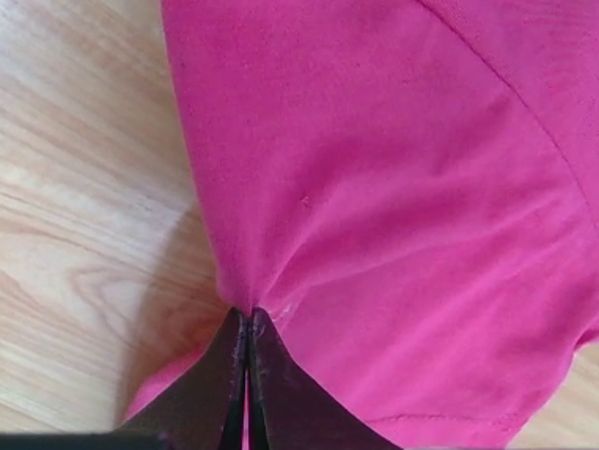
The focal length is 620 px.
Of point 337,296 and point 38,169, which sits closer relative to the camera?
point 38,169

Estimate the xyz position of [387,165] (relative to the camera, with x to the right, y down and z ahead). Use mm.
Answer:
(24, -16, 175)

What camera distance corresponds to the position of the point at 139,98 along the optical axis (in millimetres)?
146

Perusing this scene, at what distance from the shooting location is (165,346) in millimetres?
192

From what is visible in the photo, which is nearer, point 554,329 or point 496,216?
point 496,216

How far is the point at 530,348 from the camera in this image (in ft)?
0.782

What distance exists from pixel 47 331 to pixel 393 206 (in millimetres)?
109

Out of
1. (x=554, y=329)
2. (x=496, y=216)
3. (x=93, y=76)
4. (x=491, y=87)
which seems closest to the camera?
(x=93, y=76)

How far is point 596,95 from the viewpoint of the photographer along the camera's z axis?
18.8 cm

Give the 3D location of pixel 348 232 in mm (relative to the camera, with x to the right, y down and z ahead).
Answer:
(14, 2, 183)

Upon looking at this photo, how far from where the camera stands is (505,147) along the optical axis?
18.6cm

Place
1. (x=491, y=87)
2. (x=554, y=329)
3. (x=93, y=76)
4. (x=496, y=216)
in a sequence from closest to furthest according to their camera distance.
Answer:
(x=93, y=76) < (x=491, y=87) < (x=496, y=216) < (x=554, y=329)

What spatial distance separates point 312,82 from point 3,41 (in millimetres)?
73

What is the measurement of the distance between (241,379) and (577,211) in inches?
6.06

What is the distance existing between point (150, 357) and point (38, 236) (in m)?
0.056

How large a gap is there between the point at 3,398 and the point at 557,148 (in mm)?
189

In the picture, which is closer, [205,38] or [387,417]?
[205,38]

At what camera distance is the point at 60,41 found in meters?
0.134

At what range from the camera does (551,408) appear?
0.269 m

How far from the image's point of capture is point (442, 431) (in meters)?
0.252

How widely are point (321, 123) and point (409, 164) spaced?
0.101 feet

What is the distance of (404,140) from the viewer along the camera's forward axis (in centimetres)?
17.4

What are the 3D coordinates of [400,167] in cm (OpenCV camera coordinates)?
(2.8, -1.6, 17.7)
